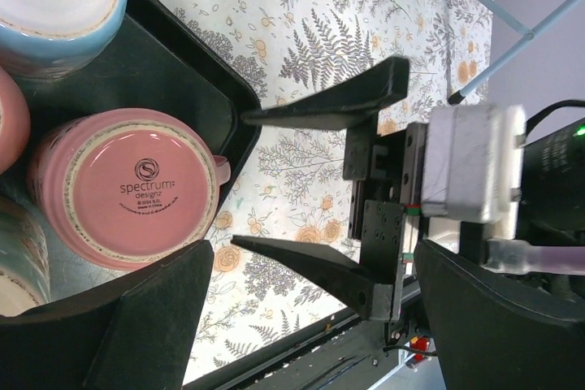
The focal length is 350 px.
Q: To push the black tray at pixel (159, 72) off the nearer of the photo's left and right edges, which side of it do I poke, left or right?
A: right
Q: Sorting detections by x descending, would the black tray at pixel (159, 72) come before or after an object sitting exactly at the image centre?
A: after
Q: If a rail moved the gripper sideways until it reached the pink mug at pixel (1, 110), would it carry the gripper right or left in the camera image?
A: left
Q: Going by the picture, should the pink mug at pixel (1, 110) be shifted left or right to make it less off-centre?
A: right
